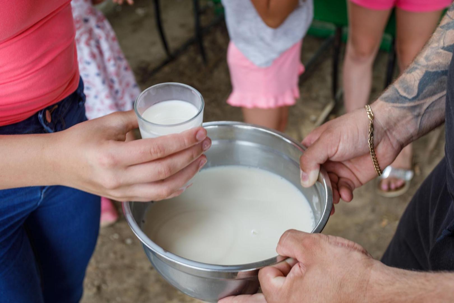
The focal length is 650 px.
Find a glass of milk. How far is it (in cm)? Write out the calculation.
Pixel: (168, 109)
Opposite edges: (136, 115), (204, 102)
Size in pixels = √((204 − 136)² + (115 − 102)²) = 69 px
Actual size ≈ 7.0 cm
Distance = focal length × actual size / size in pixels = 650 × 7.0 / 69 = 65.9 cm
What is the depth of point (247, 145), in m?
0.773
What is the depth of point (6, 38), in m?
0.656
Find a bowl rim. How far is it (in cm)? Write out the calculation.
Pixel: (241, 266)
Opposite edges: (156, 253), (327, 173)
Size in pixels = √((327 − 156)² + (253 − 173)²) = 189 px
Actual size ≈ 18.9 cm
Distance = focal length × actual size / size in pixels = 650 × 18.9 / 189 = 65.0 cm
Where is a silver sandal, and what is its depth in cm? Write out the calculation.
Pixel: (397, 176)
Opposite edges: (377, 191), (413, 170)
Size in pixels = √((413 − 377)² + (191 − 170)²) = 42 px
Actual size ≈ 7.8 cm
Distance = focal length × actual size / size in pixels = 650 × 7.8 / 42 = 120.7 cm
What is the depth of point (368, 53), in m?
1.179
